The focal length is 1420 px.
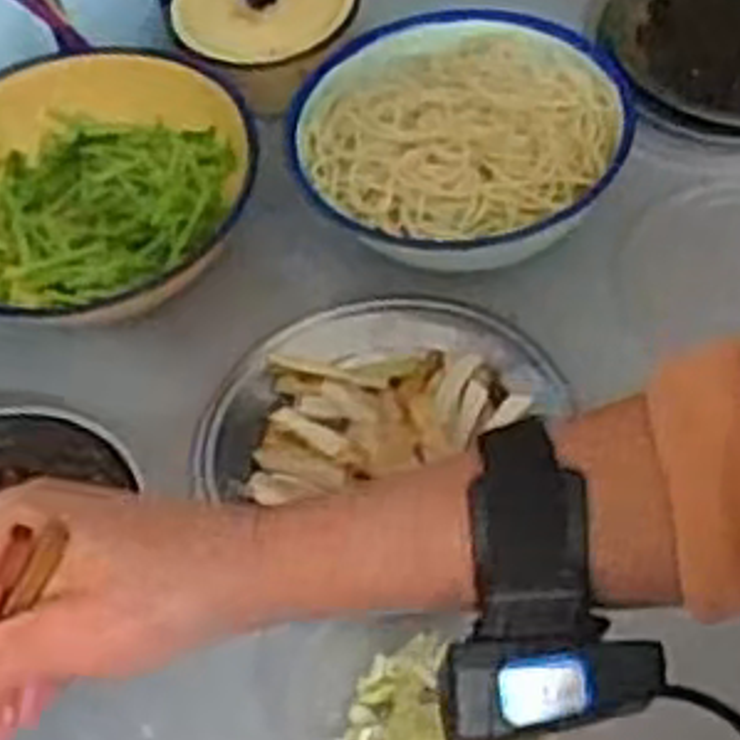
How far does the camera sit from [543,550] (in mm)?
435

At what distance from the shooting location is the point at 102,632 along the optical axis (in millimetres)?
418

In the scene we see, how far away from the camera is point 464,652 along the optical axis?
16.99 inches

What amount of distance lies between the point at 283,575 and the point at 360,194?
1.118 ft

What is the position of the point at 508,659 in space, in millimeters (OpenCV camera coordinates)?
(43, 89, 431)

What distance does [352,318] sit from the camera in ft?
2.51

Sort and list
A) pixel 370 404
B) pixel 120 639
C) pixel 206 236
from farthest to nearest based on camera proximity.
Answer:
pixel 206 236 > pixel 370 404 > pixel 120 639

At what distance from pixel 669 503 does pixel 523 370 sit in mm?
311

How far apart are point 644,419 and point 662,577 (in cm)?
5.0

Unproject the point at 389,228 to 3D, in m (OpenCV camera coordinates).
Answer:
(0.011, -0.071, 0.730)

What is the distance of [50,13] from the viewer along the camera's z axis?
84.4cm

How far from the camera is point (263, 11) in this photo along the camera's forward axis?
854 mm

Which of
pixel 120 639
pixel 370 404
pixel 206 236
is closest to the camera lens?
pixel 120 639

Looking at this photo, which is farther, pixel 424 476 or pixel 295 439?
pixel 295 439

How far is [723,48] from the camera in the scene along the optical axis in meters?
0.85

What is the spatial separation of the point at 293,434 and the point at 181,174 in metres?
0.18

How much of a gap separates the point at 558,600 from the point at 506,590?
0.054 ft

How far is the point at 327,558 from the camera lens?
0.43 m

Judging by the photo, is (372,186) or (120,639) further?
(372,186)

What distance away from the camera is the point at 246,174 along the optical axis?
778mm

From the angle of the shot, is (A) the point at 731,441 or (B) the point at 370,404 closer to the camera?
(A) the point at 731,441

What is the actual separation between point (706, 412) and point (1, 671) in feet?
0.75

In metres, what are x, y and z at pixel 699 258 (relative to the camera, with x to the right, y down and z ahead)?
(0.185, -0.063, 0.794)
